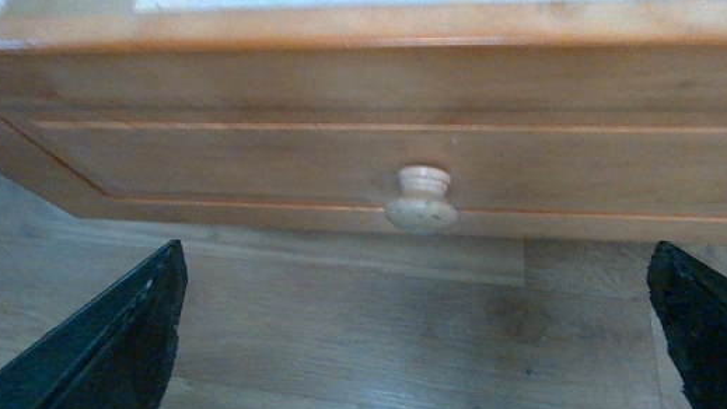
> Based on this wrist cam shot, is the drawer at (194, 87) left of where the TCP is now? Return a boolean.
true
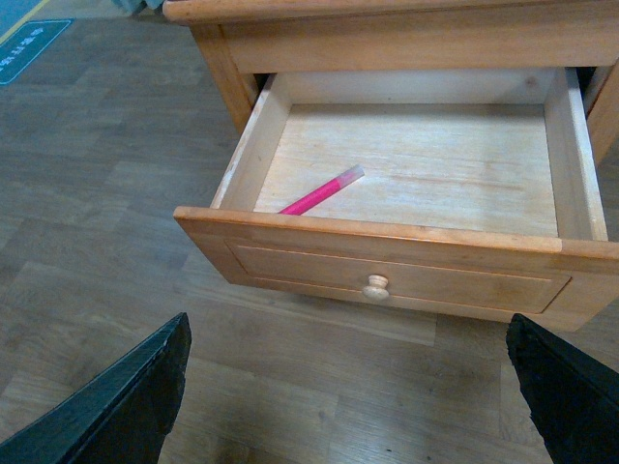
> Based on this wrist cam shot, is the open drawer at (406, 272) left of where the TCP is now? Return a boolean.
false
